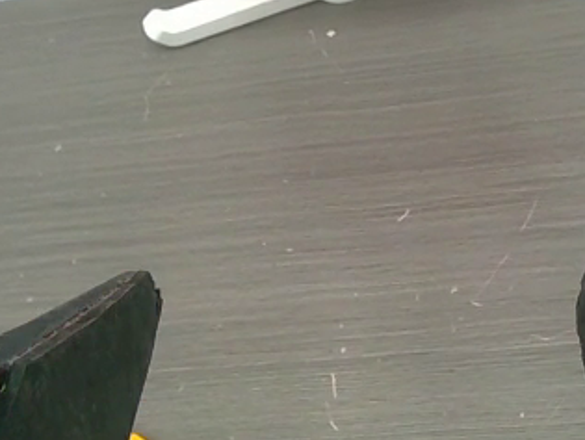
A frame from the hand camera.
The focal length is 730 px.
From where the picture was taken, the surface at (214, 169) is about 0.603 m away.
From where the picture was taken, the surface at (117, 333) is about 0.134 m away.
From where the picture was taken, the surface at (526, 67) is about 0.583 m away.
From where the picture was taken, the surface at (576, 260) is about 0.484 m away.
From where the picture was taken, the surface at (65, 297) is about 0.571 m away.
From where the picture was taken, the surface at (387, 357) is about 0.482 m away.
